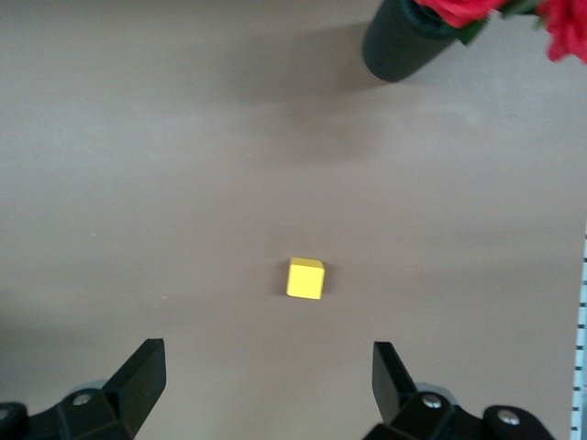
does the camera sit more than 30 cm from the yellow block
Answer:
Yes
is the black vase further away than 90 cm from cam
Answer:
No
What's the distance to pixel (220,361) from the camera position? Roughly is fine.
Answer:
Somewhere near 61 cm.
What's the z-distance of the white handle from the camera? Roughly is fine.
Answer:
This photo doesn't show any white handle.
